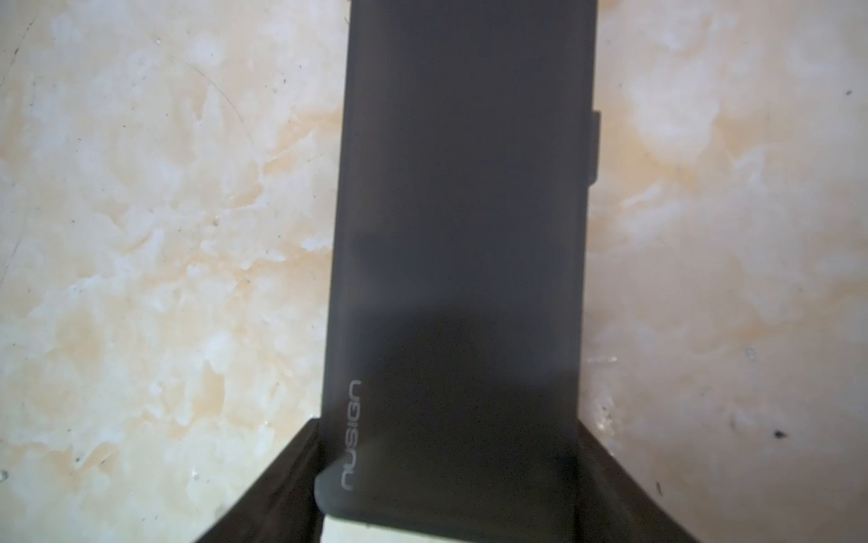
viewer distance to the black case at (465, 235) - 0.084 meters
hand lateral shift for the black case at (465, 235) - 0.007 meters right
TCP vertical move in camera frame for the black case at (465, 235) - Up
